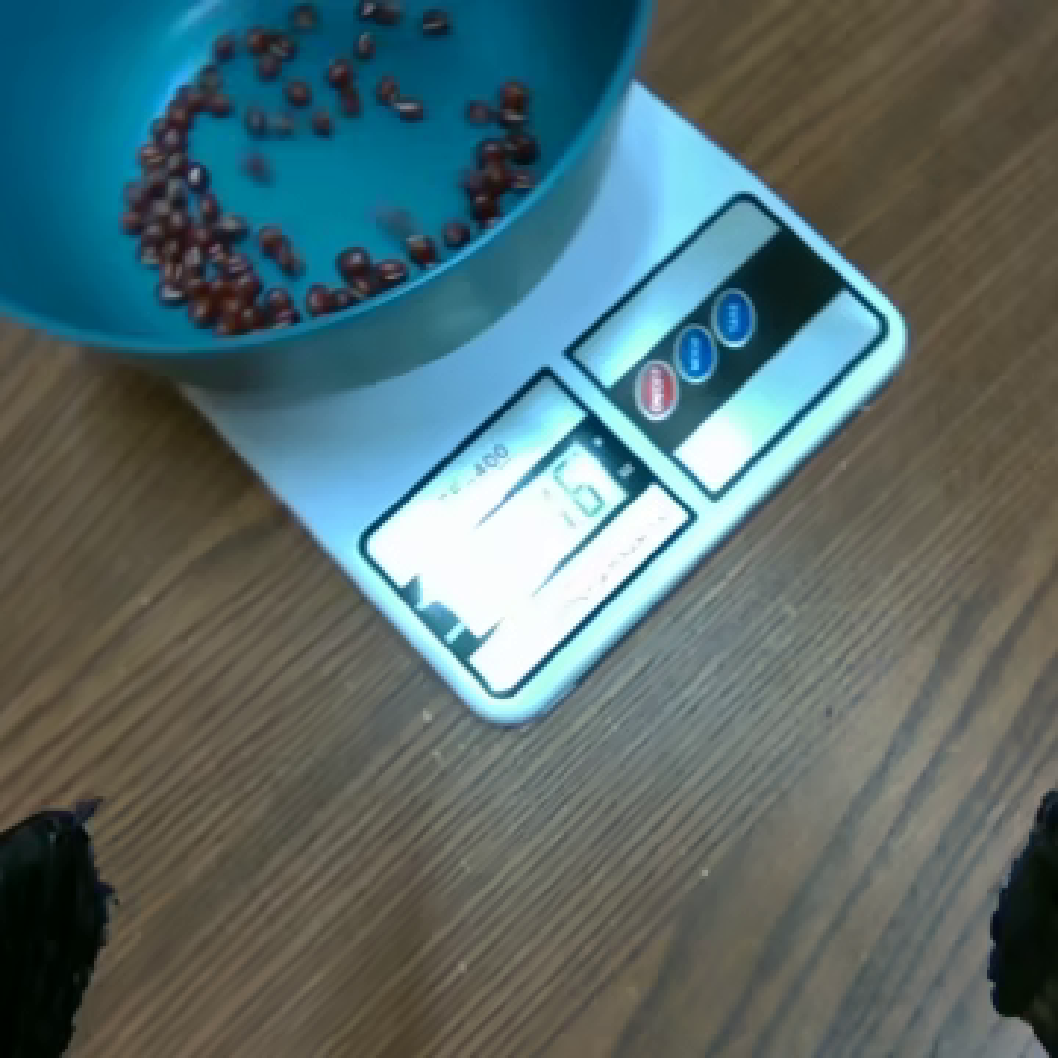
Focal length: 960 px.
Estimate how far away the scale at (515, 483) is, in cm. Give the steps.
Physical span ≈ 15.2 cm
Opposite edges: (345, 572), (762, 184)
Span in the image = √((762 − 345)² + (572 − 184)²) = 570 px
Depth = focal length × physical span / span in the image = 960 × 15.2 / 570 = 25.6 cm
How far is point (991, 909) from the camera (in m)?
0.225
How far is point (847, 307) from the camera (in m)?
0.252
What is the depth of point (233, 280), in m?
0.249
